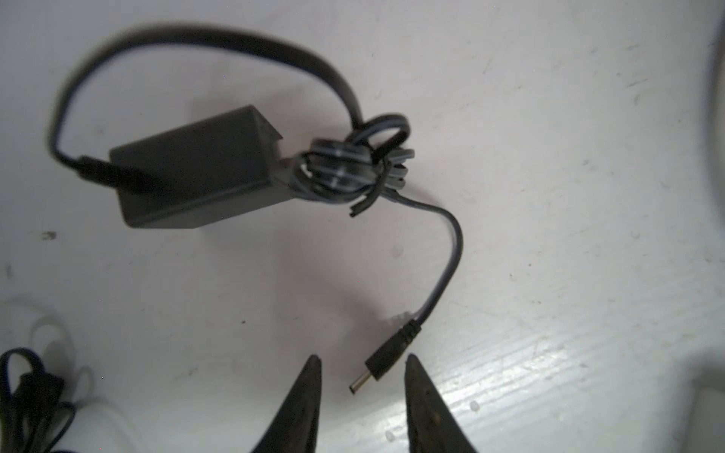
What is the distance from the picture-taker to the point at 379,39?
0.371ft

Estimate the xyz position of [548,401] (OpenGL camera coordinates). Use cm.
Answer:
(7.8, -7.1, -10.6)

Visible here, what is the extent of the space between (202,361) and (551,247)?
15.8 centimetres

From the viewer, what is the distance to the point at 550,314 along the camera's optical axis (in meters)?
0.107

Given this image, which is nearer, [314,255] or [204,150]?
[204,150]

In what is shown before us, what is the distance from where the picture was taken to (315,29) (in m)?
0.115

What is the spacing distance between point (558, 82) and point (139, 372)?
0.219 metres

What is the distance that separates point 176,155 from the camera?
0.085 metres

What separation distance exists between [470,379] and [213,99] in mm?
162

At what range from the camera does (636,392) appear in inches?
4.14

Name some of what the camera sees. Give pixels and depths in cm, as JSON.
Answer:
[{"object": "adapter", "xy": [196, 168], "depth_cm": 8.4}, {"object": "plug", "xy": [388, 355], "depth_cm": 10.4}]

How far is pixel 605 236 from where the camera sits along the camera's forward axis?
0.351 feet

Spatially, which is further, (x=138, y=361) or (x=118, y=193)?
(x=138, y=361)

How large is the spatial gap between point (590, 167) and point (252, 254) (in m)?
0.150

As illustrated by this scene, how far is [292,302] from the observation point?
11.2 cm

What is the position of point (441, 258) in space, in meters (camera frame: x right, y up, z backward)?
(0.035, -0.015, -0.110)

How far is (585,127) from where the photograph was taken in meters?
0.108
